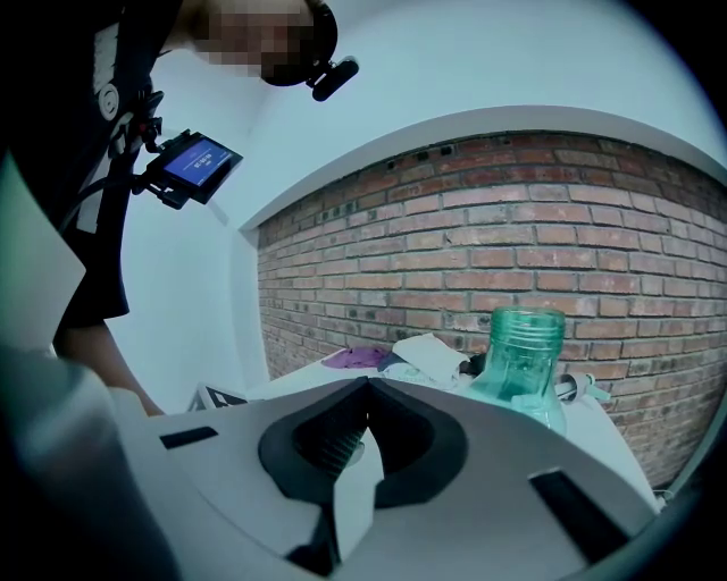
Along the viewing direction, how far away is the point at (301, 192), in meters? 0.649 m.
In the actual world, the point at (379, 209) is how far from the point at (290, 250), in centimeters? 54.5 cm.
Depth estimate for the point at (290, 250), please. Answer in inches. 33.1 in.
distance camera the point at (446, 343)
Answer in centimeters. 45.8 cm.
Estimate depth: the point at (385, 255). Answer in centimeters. 54.8 cm.
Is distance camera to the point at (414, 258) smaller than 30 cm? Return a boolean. False
